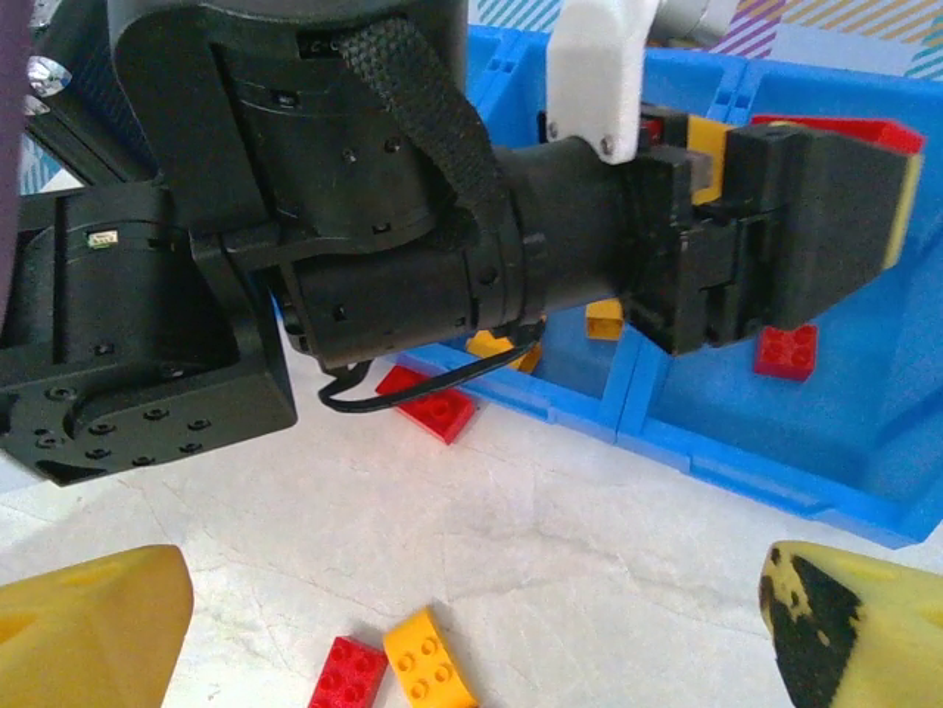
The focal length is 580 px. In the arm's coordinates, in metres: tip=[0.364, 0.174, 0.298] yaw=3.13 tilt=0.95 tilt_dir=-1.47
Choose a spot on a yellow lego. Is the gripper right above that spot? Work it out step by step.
Yellow lego: at (423, 667)
Going straight down, the gripper lands at: (552, 637)
Error right in the picture: about -0.075 m
Error up in the picture: about -0.016 m
Picture right, in the arm's axes = (cos(yaw), sin(yaw)) = (cos(3.13), sin(3.13)) = (-1.000, 0.012)
Picture up, in the arm's axes = (-sin(yaw), cos(yaw)) = (-0.012, -1.000)
Move = error right * picture right + error up * picture up = -0.075 * (-1.000, 0.012) + (-0.016) * (-0.012, -1.000) = (0.075, 0.015) m
Target = tip + move = (0.364, 0.174) + (0.075, 0.015) = (0.439, 0.189) m
Length of the move = sqrt(0.075^2 + 0.015^2) = 0.076 m
Lined up (within 0.02 m)? 0.076 >= 0.02, so no
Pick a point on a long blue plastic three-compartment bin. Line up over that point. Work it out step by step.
Long blue plastic three-compartment bin: at (840, 449)
Going straight down, the gripper lands at: (552, 637)
Error right in the picture: about 0.183 m
Error up in the picture: about 0.099 m
Picture right, in the arm's axes = (cos(yaw), sin(yaw)) = (cos(3.13), sin(3.13)) = (-1.000, 0.012)
Picture up, in the arm's axes = (-sin(yaw), cos(yaw)) = (-0.012, -1.000)
Move = error right * picture right + error up * picture up = 0.183 * (-1.000, 0.012) + 0.099 * (-0.012, -1.000) = (-0.184, -0.097) m
Target = tip + move = (0.364, 0.174) + (-0.184, -0.097) = (0.180, 0.077) m
Length of the move = sqrt((-0.184)^2 + (-0.097)^2) = 0.208 m
Lined up to begin with (within 0.02 m)? 0.208 >= 0.02, so no
